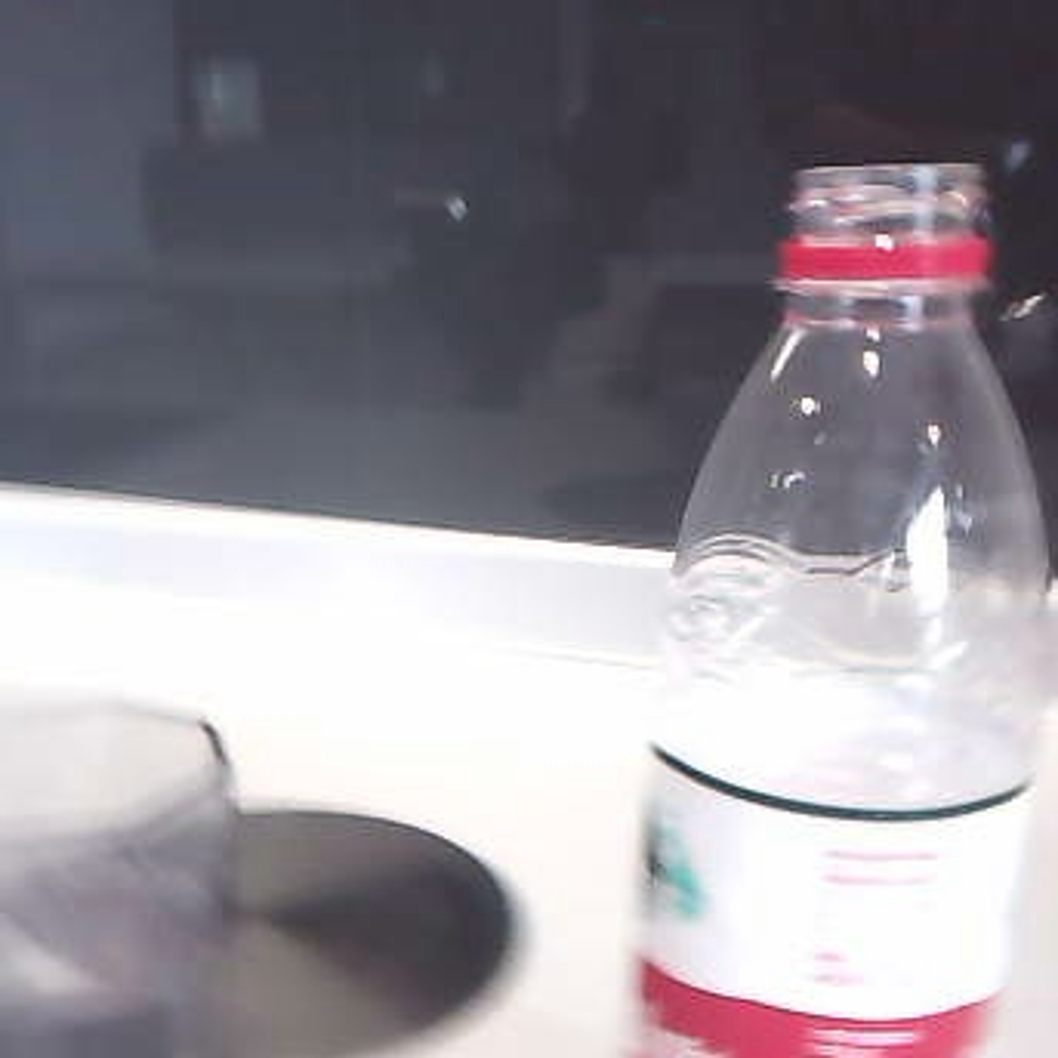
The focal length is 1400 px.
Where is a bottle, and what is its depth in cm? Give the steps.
Position in the image: (859, 572)
Edge pixels: (668, 699), (1033, 739)
Size in pixels = √((1033 − 668)² + (739 − 699)²) = 367 px
Physical size ≈ 5.9 cm
Distance = focal length × physical size ÷ size in pixels = 1400 × 5.9 ÷ 367 = 22.5 cm
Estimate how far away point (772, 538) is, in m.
0.23
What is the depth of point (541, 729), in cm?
60.8
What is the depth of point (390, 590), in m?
0.72
